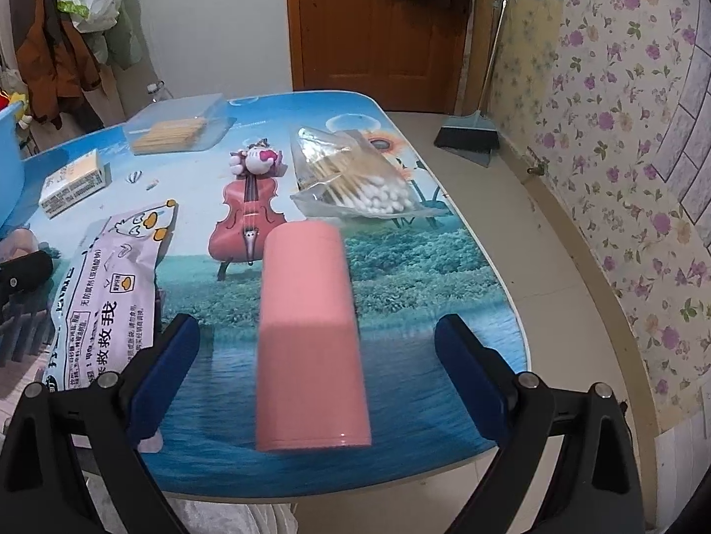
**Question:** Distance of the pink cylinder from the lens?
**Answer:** Roughly 0.076 m

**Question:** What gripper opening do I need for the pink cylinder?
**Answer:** Roughly 0.032 m

